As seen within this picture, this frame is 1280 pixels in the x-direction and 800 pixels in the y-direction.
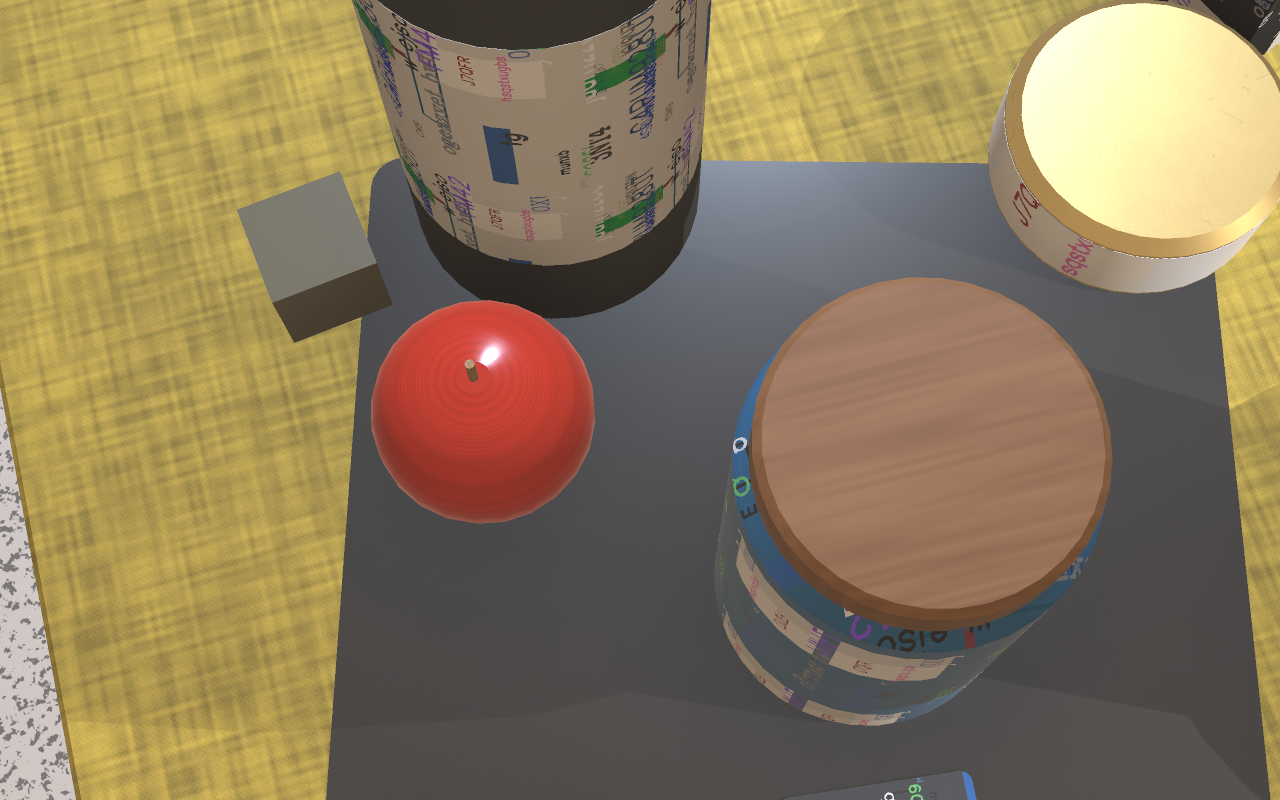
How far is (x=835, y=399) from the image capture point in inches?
14.04

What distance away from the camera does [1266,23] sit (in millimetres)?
501

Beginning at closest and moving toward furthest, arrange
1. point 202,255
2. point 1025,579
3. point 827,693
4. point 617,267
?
point 1025,579 < point 827,693 < point 617,267 < point 202,255

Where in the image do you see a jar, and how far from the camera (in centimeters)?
(906, 497), 35.0 centimeters

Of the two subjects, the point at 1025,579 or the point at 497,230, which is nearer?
the point at 1025,579

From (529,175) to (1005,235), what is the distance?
0.171 m

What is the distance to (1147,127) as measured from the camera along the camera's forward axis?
48.8 cm

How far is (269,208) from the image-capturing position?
0.485 meters

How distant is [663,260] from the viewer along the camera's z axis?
0.502 metres

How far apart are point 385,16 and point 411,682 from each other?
19.3 centimetres

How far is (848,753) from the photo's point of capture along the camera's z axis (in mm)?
465

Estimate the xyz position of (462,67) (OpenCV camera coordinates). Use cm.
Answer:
(-3.9, -7.4, 37.2)

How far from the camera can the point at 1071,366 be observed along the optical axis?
35.9 cm

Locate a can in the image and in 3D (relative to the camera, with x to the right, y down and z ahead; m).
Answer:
(1137,146), at (0.144, -0.073, 0.486)

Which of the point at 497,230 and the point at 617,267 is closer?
the point at 497,230

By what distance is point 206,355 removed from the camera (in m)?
0.504

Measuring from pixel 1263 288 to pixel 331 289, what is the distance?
0.279m

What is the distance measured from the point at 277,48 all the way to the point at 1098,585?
0.995ft

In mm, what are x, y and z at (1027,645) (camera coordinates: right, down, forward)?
(109, 69, 474)
